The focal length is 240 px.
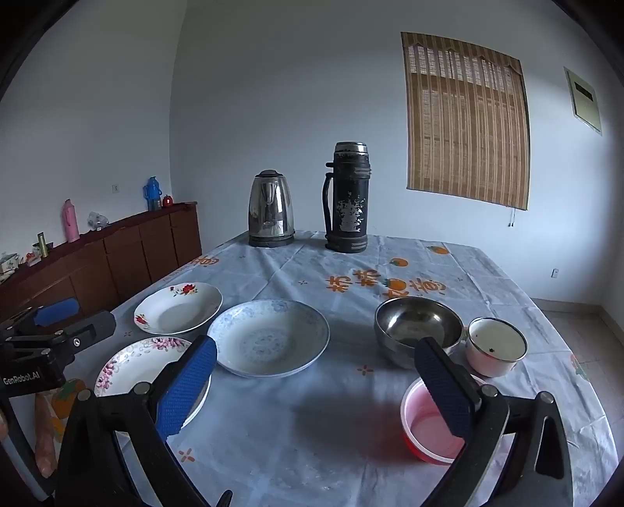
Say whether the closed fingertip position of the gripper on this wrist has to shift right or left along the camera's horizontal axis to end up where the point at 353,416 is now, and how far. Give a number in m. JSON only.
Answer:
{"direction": "right", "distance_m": 0.041}

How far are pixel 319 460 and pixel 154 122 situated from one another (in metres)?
3.099

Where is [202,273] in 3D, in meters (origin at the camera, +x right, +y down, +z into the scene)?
(-0.275, 0.012, 0.548)

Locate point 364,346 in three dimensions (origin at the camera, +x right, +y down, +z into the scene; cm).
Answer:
(7.5, 11.6, 33.8)

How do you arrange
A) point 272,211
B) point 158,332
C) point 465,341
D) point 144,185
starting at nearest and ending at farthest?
point 158,332, point 465,341, point 272,211, point 144,185

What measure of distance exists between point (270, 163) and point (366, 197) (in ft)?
5.271

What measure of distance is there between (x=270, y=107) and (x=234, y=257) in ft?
5.968

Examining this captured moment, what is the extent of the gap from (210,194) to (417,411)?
8.445ft

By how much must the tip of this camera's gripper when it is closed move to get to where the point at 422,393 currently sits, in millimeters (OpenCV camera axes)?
(112, 95, 79)

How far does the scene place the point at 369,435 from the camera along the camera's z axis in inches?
7.90

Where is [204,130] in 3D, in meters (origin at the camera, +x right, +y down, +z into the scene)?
(-1.165, -1.462, 2.029)

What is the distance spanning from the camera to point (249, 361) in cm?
29.4

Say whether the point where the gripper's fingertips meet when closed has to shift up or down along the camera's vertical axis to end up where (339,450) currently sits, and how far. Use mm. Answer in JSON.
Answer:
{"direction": "down", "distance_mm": 142}

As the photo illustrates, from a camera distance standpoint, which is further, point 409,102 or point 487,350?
point 409,102

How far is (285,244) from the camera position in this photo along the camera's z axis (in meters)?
0.783

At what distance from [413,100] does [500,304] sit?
1828 millimetres

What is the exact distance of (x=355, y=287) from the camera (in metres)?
0.518

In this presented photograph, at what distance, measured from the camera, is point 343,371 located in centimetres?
29.1

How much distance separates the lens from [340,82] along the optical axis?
155.3 cm

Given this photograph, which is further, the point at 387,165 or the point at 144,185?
the point at 144,185

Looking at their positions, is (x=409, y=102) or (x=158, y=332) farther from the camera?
(x=409, y=102)

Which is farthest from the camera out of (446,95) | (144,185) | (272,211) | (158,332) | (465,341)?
(144,185)

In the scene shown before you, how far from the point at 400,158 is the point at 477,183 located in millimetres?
707

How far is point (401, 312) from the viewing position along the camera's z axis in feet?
1.137

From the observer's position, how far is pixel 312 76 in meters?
1.581

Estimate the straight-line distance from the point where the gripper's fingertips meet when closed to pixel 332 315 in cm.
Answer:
29.0

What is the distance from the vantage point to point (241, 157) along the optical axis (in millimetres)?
2043
